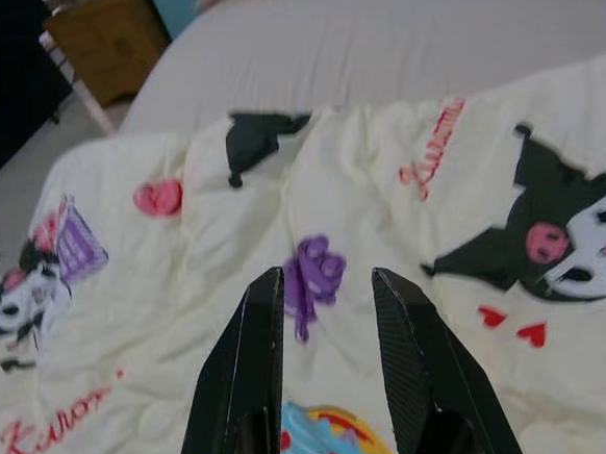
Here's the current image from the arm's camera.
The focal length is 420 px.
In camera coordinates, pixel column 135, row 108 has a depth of 874 millimetres.
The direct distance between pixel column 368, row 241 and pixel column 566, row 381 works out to 214 millimetres.
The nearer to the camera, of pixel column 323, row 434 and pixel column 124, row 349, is pixel column 323, row 434.
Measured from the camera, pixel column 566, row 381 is 335 millimetres away.
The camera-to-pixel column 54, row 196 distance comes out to 657 millimetres.
